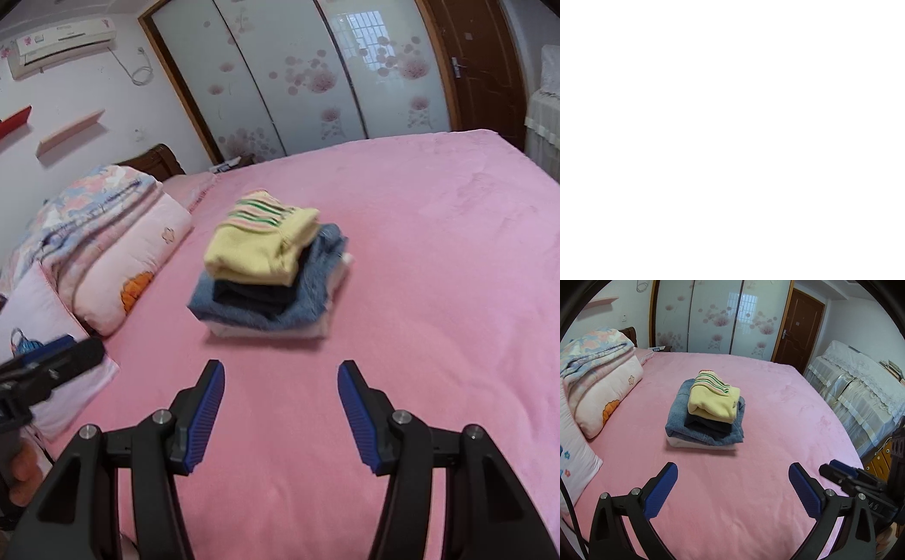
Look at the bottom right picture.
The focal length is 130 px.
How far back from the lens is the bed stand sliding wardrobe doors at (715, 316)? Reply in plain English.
Looking through the camera, the bed stand sliding wardrobe doors at (715, 316) is about 144.5 centimetres away.
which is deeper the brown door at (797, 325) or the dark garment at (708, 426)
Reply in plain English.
Depth comparison of the brown door at (797, 325) and the dark garment at (708, 426): the farther is the brown door.
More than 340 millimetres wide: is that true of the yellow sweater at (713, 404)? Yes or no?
No
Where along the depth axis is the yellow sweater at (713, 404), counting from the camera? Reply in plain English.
Relative to the camera, the yellow sweater at (713, 404) sits at a depth of 37.5 centimetres.
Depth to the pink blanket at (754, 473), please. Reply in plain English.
The z-distance from the camera to the pink blanket at (754, 473) is 42.5 centimetres.
